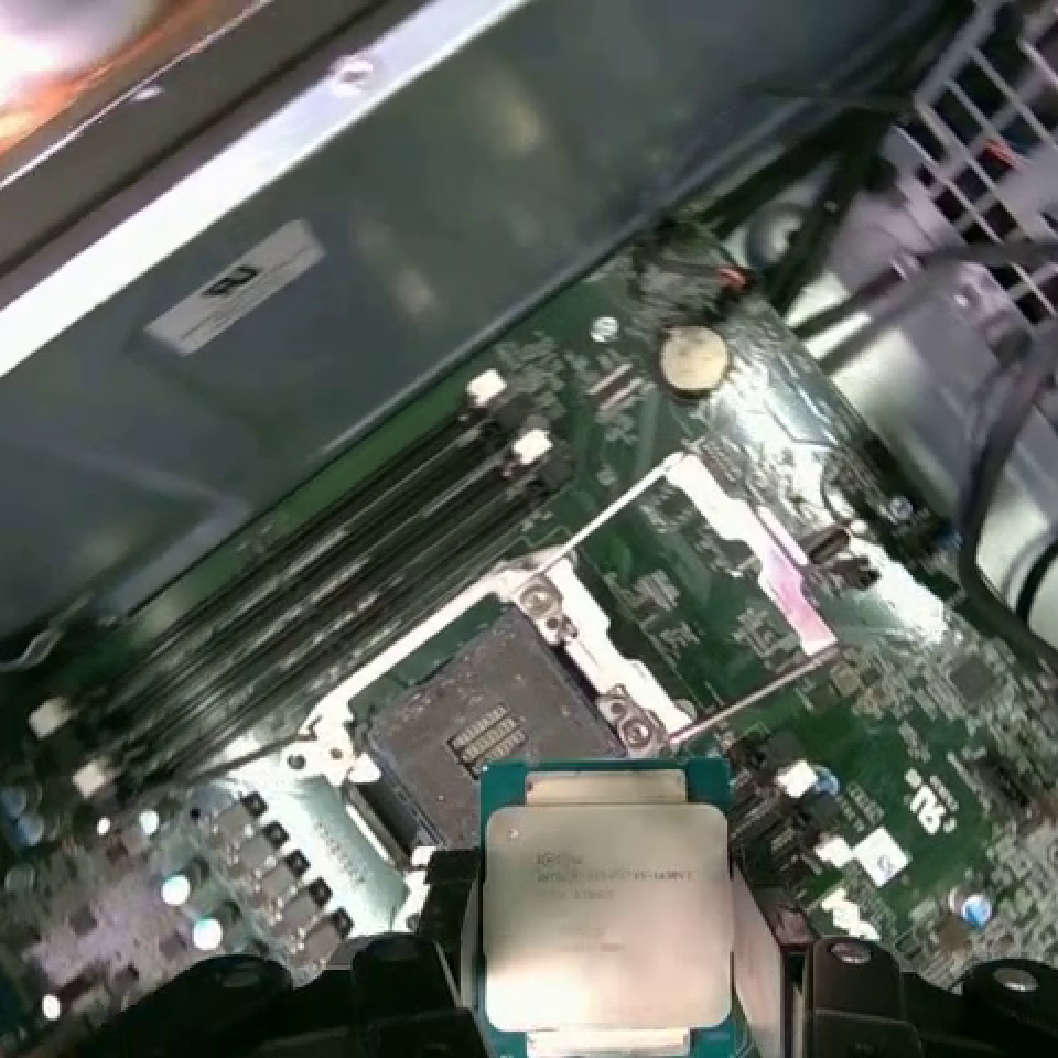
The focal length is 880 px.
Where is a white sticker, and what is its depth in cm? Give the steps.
Pixel: (292, 252)
Edge pixels: (165, 343), (311, 236)
Span in the image = √((311 − 165)² + (343 − 236)²) = 181 px
Physical span ≈ 3.0 cm
Depth = focal length × physical span / span in the image = 880 × 3.0 / 181 = 14.6 cm
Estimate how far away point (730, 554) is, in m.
0.25
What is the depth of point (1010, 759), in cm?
25.0
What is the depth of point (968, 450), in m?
0.27
